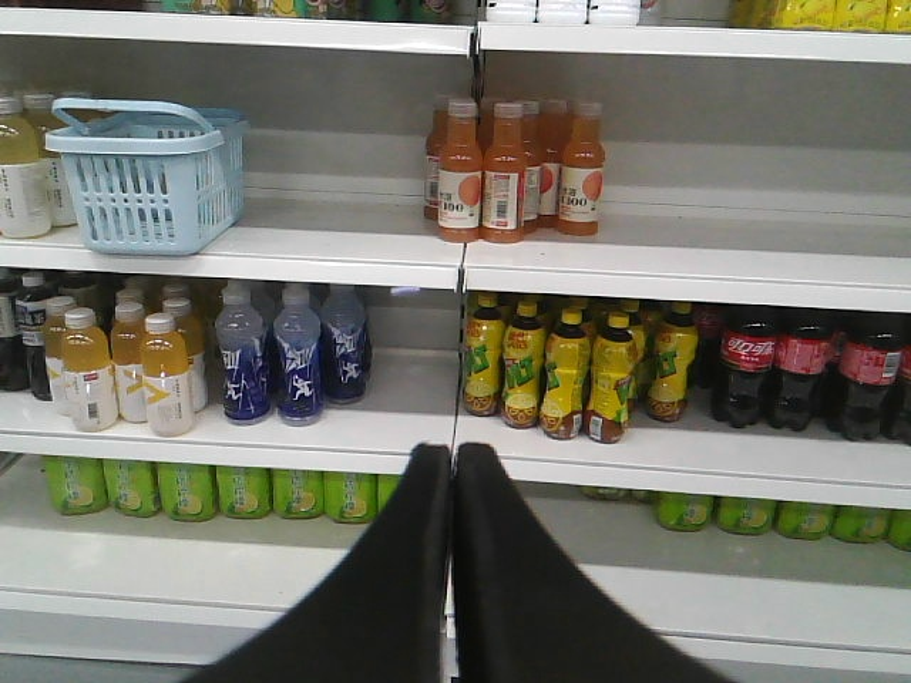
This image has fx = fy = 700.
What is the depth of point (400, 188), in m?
1.226
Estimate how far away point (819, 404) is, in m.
1.094
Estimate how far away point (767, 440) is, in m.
1.068
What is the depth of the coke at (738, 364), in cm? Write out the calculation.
True size: about 6.9 cm
Edges: (722, 361), (769, 370)
Apparent size = sqrt((769 - 722)^2 + (370 - 361)^2) = 48 px
Depth = focal length * true size / apparent size = 700 * 6.9 / 48 = 100.6 cm
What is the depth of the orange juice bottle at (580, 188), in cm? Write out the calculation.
True size: about 18.6 cm
Edges: (577, 235), (587, 103)
Apparent size = sqrt((587 - 577)^2 + (235 - 103)^2) = 132 px
Depth = focal length * true size / apparent size = 700 * 18.6 / 132 = 98.6 cm
